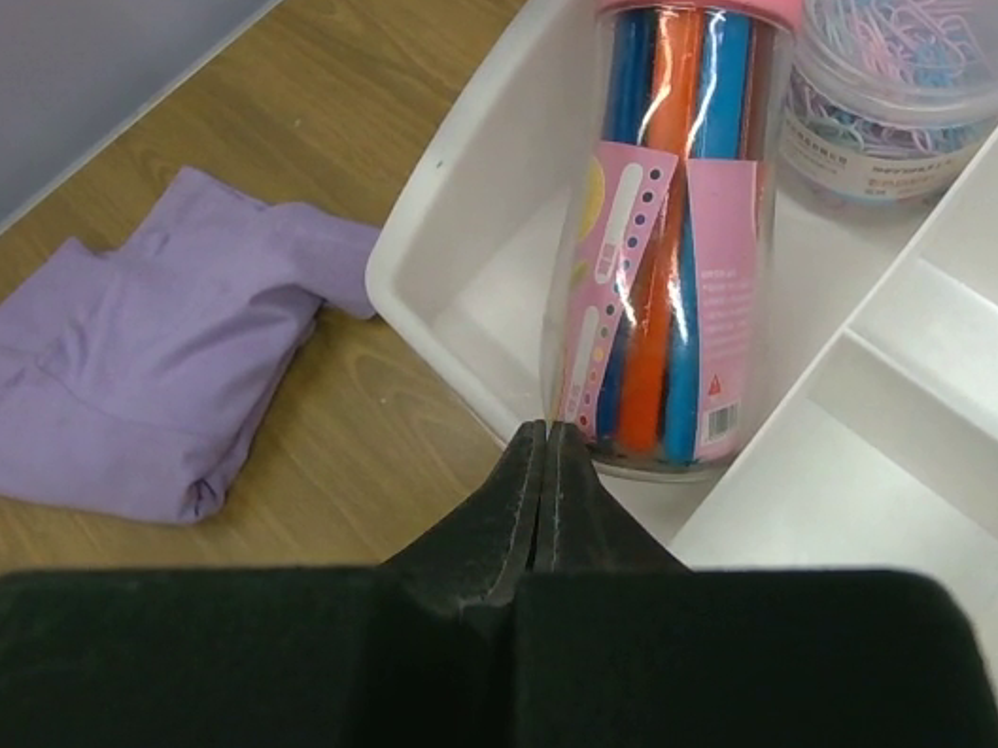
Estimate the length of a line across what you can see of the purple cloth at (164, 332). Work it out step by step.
Actual span ≈ 20.9 cm
Opposite edges: (32, 502), (265, 204)
Span in pixels = √((265 − 32)² + (502 − 204)²) = 378 px
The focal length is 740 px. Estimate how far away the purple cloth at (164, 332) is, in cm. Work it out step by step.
Depth = focal length × actual span ÷ span in pixels = 740 × 20.9 ÷ 378 = 40.9 cm
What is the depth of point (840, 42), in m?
0.174
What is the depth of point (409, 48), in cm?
50.5
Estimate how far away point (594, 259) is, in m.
0.150
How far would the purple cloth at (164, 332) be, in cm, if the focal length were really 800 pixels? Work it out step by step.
Depth = focal length × actual span ÷ span in pixels = 800 × 20.9 ÷ 378 = 44.2 cm
